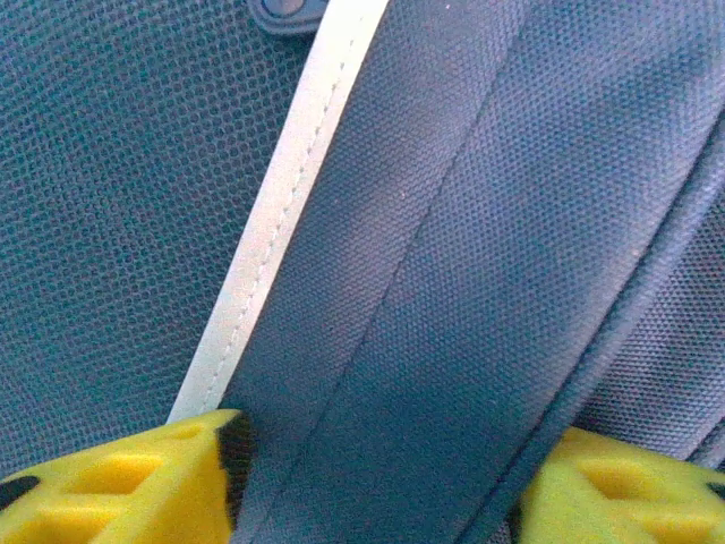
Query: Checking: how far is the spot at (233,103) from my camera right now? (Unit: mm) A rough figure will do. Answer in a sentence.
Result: From where the picture was taken, the spot at (233,103) is about 91 mm away.
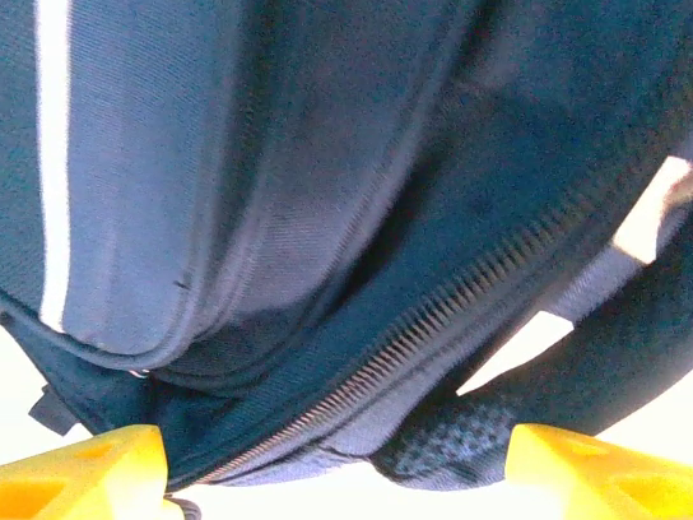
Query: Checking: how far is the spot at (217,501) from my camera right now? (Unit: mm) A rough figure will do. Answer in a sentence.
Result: From where the picture was taken, the spot at (217,501) is about 281 mm away.
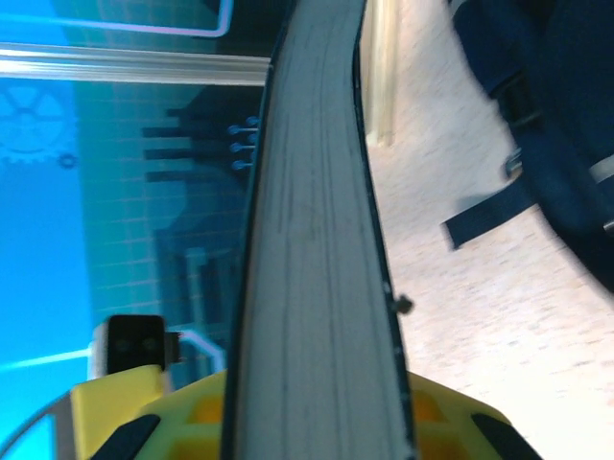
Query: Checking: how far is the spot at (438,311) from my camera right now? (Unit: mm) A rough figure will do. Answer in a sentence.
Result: From where the picture was taken, the spot at (438,311) is about 392 mm away.
